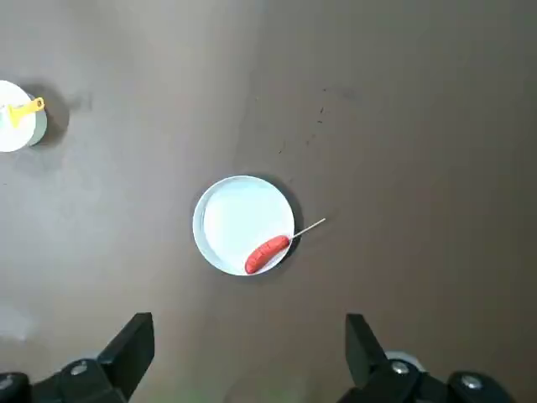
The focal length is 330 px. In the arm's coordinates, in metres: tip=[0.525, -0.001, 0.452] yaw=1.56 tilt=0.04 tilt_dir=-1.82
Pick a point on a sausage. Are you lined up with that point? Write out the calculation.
Sausage: pixel (274, 245)
Spot straight below the gripper: (274, 207)
Gap right in the image ≈ 0.001 m
Gap up in the image ≈ -0.065 m
Image right, in the arm's axes = (cos(yaw), sin(yaw)) = (cos(1.56), sin(1.56)) = (0.011, 1.000)
Image up, in the arm's axes = (-sin(yaw), cos(yaw)) = (-1.000, 0.011)
Move = gap right × image right + gap up × image up = 0.001 × (0.011, 1.000) + (-0.065) × (-1.000, 0.011) = (0.065, 0.000) m
New position = tip + move = (0.525, -0.001) + (0.065, 0.000) = (0.590, -0.001) m
Distance to move = √(0.065² + 0.000²) = 0.065 m
Lined up (within 0.02 m)? 0.065 ≥ 0.02, so no
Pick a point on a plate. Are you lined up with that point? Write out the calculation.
Plate: pixel (243, 210)
Spot straight below the gripper: (274, 207)
Gap right in the image ≈ -0.056 m
Gap up in the image ≈ -0.005 m
Image right, in the arm's axes = (cos(yaw), sin(yaw)) = (cos(1.56), sin(1.56)) = (0.011, 1.000)
Image up, in the arm's axes = (-sin(yaw), cos(yaw)) = (-1.000, 0.011)
Move = gap right × image right + gap up × image up = -0.056 × (0.011, 1.000) + (-0.005) × (-1.000, 0.011) = (0.004, -0.056) m
New position = tip + move = (0.525, -0.001) + (0.004, -0.056) = (0.529, -0.057) m
Distance to move = √(0.004² + (-0.056)²) = 0.056 m
Lined up (within 0.02 m)? 0.056 ≥ 0.02, so no
